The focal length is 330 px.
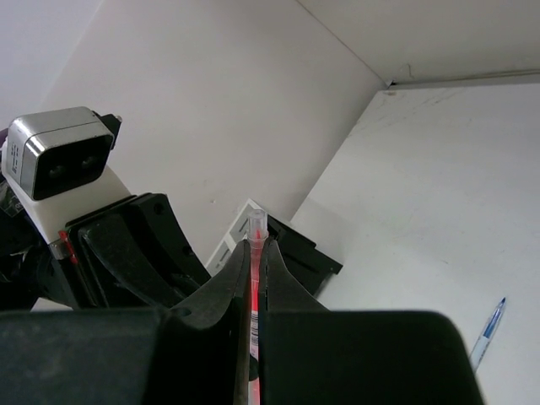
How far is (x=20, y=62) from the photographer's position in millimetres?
606

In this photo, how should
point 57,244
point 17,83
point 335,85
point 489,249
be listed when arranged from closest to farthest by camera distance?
point 57,244, point 489,249, point 17,83, point 335,85

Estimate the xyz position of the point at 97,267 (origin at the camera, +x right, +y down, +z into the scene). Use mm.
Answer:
(-96, 35, 182)

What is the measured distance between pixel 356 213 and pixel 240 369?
568mm

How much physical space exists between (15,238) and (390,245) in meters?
0.456

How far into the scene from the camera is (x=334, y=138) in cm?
80.6

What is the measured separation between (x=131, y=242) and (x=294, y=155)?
0.631m

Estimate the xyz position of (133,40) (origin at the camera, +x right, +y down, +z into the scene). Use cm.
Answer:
(-26.6, -31.8, 63.6)

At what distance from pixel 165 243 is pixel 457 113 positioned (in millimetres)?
521

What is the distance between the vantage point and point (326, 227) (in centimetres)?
66.3

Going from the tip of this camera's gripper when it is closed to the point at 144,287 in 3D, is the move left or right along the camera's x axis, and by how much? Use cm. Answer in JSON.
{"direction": "left", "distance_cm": 6.4}

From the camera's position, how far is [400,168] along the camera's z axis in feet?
1.895

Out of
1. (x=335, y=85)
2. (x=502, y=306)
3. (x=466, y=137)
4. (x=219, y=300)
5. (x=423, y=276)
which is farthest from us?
(x=335, y=85)

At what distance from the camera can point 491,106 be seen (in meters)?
0.486

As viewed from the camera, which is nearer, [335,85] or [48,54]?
[48,54]

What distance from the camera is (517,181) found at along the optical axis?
39.8 centimetres

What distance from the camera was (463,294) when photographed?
0.384 meters

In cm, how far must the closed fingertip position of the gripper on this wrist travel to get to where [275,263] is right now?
3.9

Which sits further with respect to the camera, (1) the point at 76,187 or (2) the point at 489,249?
(2) the point at 489,249

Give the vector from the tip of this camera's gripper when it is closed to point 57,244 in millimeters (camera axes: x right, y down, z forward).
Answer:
(-110, 2, 28)

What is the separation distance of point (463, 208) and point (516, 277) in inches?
4.55

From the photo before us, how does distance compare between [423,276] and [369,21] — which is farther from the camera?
[369,21]

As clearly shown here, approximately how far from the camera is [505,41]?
0.462 m

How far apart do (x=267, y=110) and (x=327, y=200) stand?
0.796 ft

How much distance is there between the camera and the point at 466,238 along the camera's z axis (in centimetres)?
41.5

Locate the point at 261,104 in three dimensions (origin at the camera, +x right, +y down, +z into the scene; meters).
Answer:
(-0.021, -0.223, 0.738)

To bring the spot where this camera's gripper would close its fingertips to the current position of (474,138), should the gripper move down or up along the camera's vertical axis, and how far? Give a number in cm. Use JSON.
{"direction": "up", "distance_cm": 11.5}
